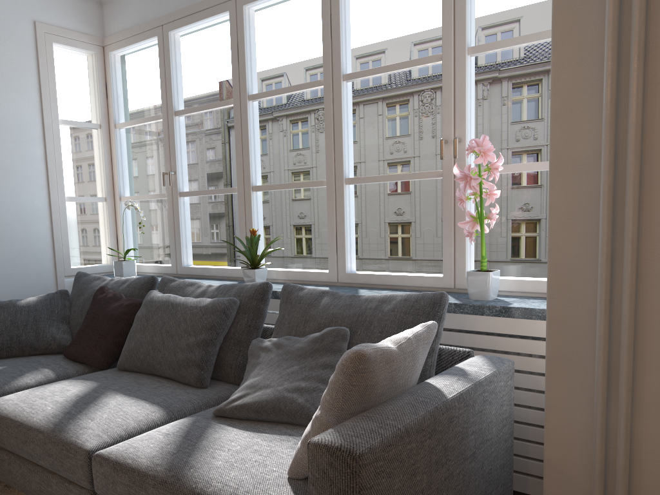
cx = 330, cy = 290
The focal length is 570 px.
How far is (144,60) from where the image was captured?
2823cm

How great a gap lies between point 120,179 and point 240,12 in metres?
19.7

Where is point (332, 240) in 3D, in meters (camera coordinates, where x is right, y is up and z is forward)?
(0.01, 0.27, 3.11)

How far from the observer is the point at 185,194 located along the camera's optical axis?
12.5ft

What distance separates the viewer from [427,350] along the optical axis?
5.88 ft

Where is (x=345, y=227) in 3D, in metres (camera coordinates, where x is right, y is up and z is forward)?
(0.08, 0.34, 3.06)

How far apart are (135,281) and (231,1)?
1741 millimetres

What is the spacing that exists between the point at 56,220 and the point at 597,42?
142 inches

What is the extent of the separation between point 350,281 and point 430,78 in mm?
59010

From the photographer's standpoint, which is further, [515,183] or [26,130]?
[515,183]

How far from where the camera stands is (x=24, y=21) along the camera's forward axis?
3722mm

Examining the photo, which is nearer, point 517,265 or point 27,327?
point 27,327

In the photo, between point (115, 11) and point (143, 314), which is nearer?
point (143, 314)

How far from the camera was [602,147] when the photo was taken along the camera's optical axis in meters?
1.38

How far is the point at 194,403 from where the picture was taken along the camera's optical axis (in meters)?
2.37

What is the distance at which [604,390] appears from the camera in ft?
4.71

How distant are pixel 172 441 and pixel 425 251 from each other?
58.9 meters

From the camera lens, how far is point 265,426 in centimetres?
203

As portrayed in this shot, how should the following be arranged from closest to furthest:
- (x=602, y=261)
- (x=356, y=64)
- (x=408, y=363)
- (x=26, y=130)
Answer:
(x=602, y=261) < (x=408, y=363) < (x=26, y=130) < (x=356, y=64)

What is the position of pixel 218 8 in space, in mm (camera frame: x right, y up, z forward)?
(-673, 1696, 3432)

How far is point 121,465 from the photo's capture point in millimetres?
1847

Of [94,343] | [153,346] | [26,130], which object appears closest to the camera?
[153,346]

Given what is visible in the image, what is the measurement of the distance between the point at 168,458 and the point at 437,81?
60.2 m
